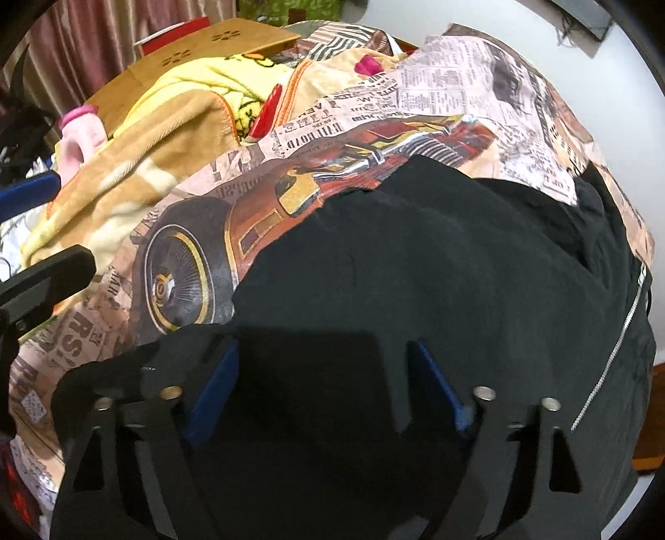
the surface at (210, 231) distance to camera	172 millimetres
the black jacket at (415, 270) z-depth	135 millimetres
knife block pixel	not visible
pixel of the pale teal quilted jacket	can't see any pale teal quilted jacket
